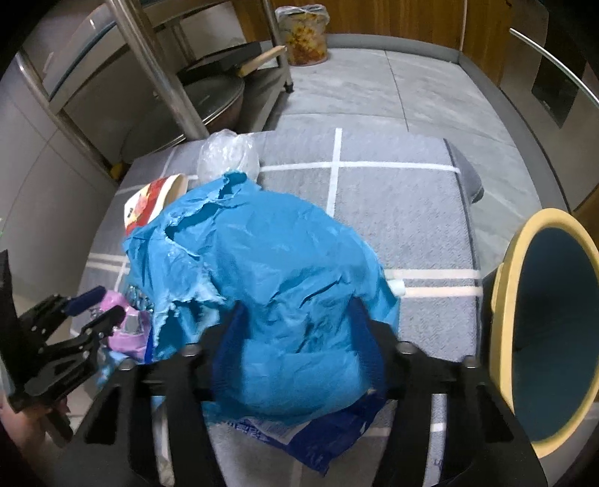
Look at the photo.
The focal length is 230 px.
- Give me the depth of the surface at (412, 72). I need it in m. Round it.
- 0.72 m.
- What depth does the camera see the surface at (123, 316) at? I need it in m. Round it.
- 0.16 m.
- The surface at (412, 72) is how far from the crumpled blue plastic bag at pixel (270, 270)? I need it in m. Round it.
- 1.12 m.
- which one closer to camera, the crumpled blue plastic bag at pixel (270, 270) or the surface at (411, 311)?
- The crumpled blue plastic bag at pixel (270, 270).
